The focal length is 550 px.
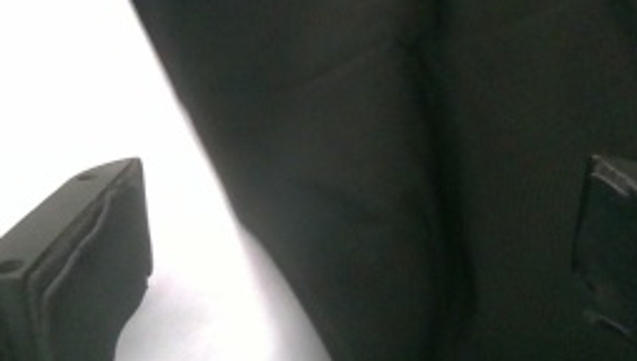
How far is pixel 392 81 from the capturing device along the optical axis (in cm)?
14.1

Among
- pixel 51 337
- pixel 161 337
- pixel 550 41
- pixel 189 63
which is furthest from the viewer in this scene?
pixel 550 41

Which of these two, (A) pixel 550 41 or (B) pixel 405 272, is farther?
(A) pixel 550 41

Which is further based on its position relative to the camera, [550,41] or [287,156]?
[550,41]

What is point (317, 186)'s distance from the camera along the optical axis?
11.7 centimetres

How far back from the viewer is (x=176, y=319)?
4.39 inches

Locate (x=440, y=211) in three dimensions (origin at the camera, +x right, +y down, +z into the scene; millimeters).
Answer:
(30, 8, 135)

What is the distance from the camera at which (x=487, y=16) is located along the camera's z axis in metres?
0.165

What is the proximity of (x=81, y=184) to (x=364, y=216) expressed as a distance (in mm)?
60

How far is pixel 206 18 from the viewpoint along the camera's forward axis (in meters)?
0.143

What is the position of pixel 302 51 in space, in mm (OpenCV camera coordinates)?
(-4, -34, 143)

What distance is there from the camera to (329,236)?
0.406 ft

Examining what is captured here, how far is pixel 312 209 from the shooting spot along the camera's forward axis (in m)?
0.118

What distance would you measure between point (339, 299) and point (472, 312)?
0.028 meters

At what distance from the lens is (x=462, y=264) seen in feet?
0.426

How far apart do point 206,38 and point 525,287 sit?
97 mm

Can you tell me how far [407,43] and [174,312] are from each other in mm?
92
